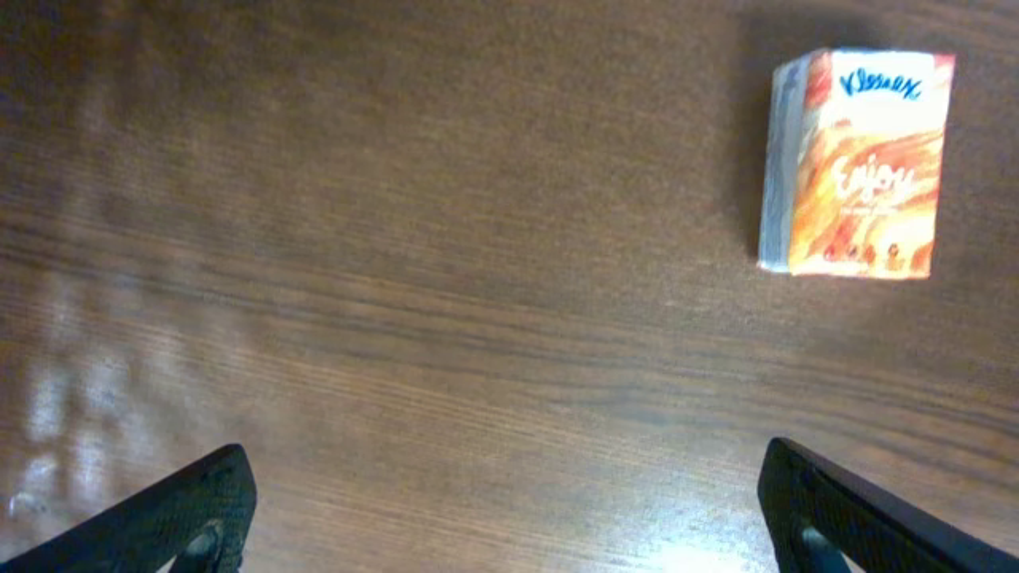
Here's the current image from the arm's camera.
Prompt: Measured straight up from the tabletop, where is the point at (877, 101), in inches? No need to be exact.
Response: 1 inch

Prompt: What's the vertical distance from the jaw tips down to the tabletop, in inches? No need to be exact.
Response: 4 inches

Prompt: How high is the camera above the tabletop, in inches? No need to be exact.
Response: 8 inches

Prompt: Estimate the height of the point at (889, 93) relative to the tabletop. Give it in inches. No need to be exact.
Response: 1 inch

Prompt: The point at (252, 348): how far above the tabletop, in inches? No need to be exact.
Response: 0 inches

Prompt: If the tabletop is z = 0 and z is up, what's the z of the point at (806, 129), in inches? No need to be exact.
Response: 1 inch

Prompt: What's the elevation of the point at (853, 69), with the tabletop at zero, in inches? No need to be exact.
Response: 1 inch

